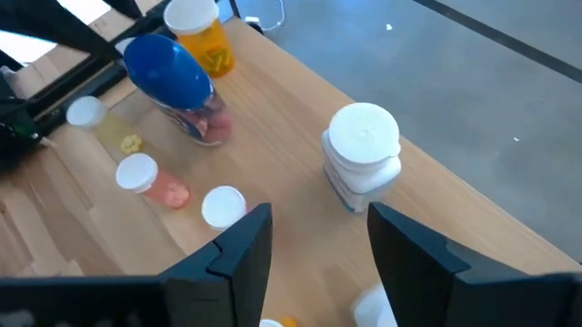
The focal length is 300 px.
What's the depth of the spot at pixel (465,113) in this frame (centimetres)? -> 132.4 centimetres
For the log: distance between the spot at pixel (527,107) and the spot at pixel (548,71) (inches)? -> 9.6 inches
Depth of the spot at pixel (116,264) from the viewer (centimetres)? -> 38.5 centimetres
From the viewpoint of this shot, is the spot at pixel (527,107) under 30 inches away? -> no
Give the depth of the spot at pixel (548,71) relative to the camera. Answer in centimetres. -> 137.0 centimetres
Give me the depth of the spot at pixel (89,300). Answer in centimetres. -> 3.5 centimetres
